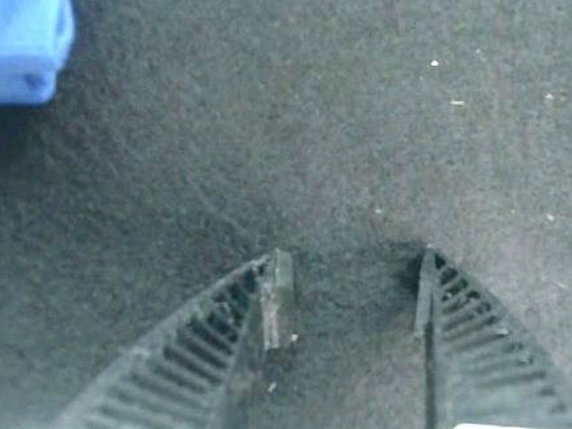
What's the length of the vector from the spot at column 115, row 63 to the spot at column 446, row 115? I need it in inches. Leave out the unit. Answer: 2.7
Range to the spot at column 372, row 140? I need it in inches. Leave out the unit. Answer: 4.8
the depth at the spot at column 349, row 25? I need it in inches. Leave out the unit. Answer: 4.7
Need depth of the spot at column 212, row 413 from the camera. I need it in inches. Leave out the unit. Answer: 3.6
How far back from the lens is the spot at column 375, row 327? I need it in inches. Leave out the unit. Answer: 5.0
